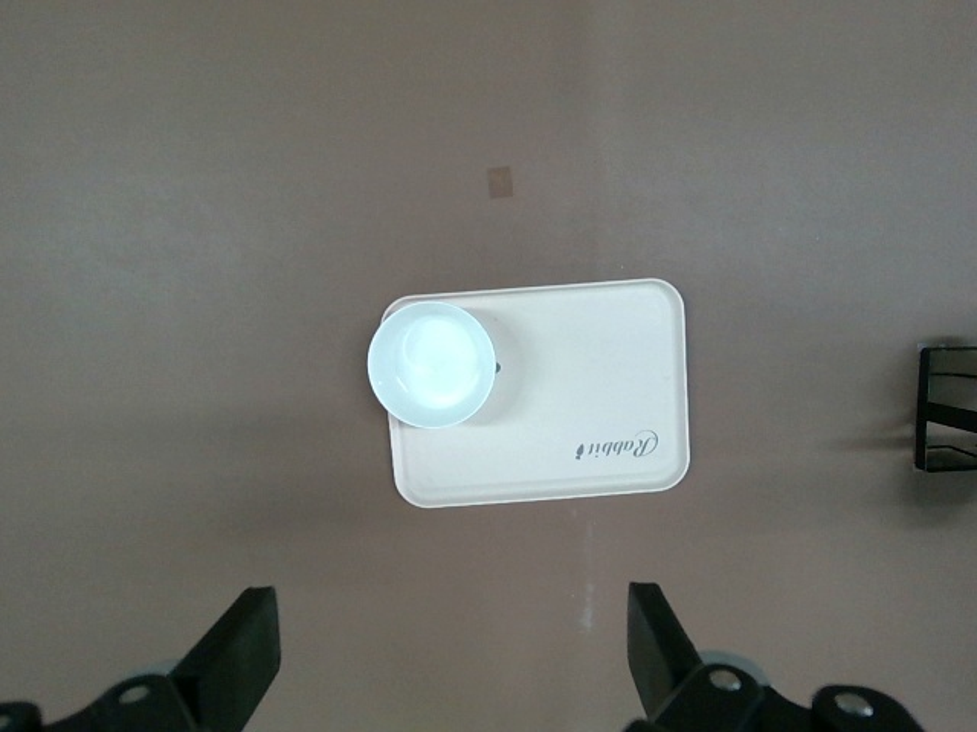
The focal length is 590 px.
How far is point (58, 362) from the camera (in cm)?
60.6
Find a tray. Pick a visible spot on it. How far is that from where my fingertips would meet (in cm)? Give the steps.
Where the fingertips would meet: pixel (456, 596), depth ≈ 16.4 cm
Tray: pixel (596, 382), depth ≈ 61.0 cm
Ahead = object depth - fingertip depth = 61.0 - 16.4 = 44.6 cm
Right of the fingertips ≈ 11.6 cm
Down from the fingertips ≈ -5.3 cm
Distance = √(ahead² + right² + down²) = √(44.6² + 11.6² + (-5.3)²) = 46.4 cm
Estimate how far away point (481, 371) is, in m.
0.58
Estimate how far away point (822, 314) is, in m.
0.60
